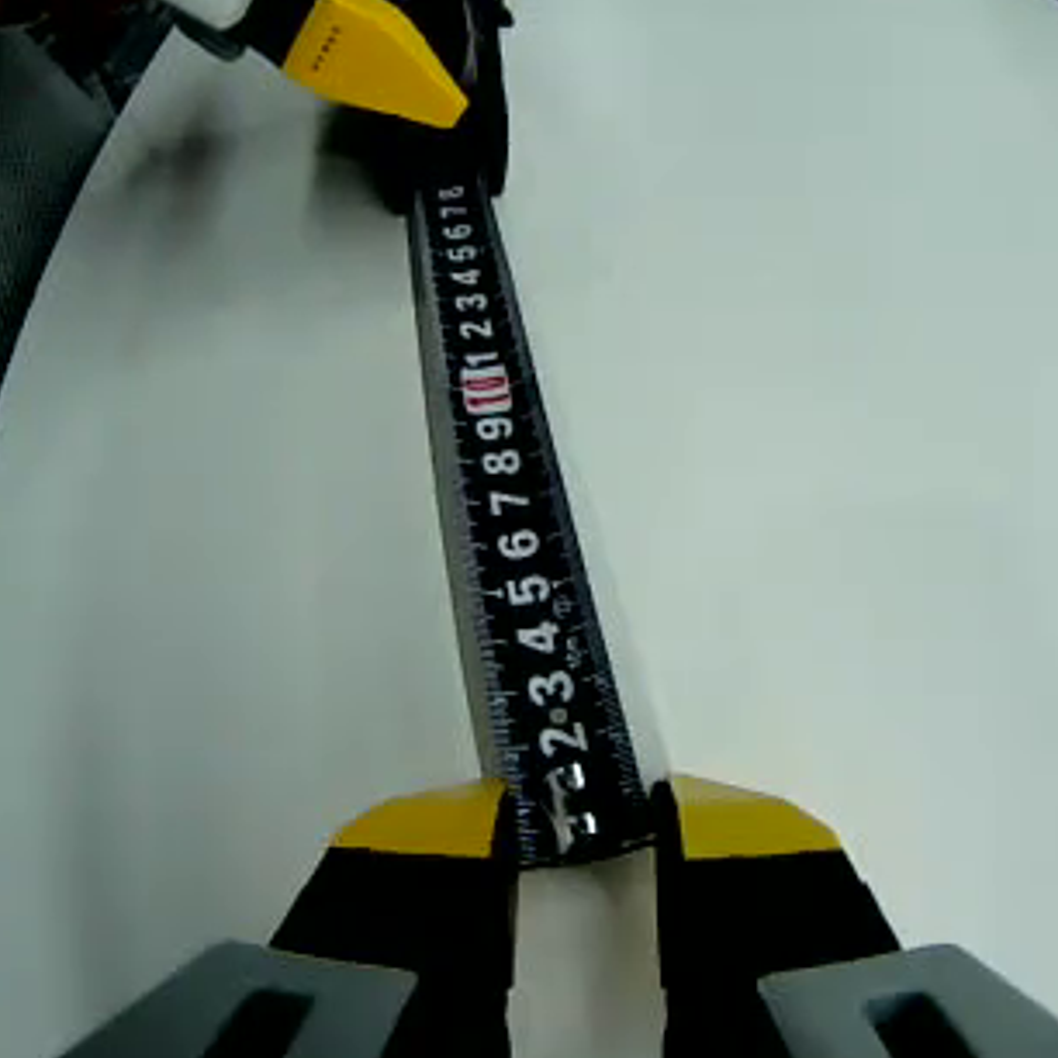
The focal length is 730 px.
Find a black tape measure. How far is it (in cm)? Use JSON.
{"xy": [530, 641], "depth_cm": 13.0}
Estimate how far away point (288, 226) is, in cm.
22.1
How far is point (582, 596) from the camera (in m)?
0.134
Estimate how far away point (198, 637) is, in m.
0.145
